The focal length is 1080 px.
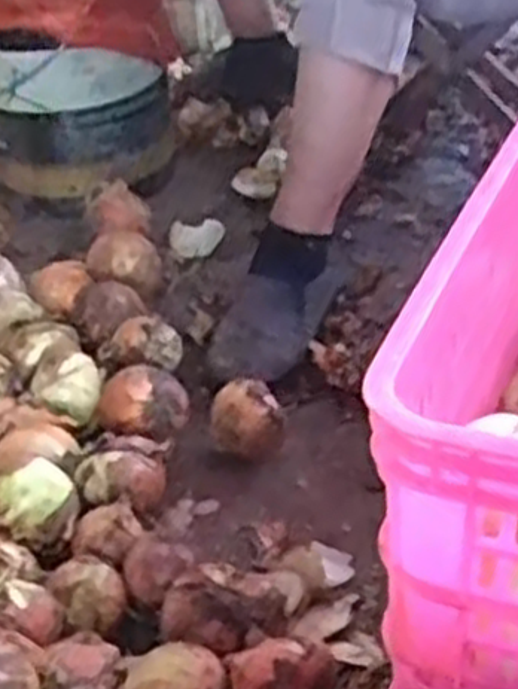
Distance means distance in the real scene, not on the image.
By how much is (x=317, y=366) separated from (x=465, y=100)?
0.679m

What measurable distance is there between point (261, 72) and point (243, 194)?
375 mm

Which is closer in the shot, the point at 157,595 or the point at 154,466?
the point at 157,595

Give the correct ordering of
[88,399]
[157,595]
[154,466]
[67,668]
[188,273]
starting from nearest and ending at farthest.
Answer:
1. [67,668]
2. [157,595]
3. [154,466]
4. [88,399]
5. [188,273]

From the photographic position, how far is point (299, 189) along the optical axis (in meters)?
1.222

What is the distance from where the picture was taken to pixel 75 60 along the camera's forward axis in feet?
4.691

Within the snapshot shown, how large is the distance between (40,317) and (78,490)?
27.0 centimetres

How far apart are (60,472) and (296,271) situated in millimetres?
387

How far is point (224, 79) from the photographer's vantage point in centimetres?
187.3

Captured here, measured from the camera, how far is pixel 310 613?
914 millimetres

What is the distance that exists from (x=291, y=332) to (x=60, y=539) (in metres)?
0.393

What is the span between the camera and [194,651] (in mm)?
801

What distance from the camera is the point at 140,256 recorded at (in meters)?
1.330

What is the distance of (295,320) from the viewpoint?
4.100 feet

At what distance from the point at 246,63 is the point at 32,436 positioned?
0.980 meters

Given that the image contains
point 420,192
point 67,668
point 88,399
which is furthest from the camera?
point 420,192

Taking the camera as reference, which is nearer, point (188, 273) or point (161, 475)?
point (161, 475)

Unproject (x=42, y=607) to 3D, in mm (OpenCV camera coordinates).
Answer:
(-171, 208, 850)

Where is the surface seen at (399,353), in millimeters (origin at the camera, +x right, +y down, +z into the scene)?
(71, 5, 541)

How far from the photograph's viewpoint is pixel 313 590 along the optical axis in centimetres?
92.6

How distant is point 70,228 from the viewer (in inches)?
59.99

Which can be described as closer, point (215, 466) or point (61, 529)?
point (61, 529)

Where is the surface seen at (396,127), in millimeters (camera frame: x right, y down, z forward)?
(211, -328, 1679)
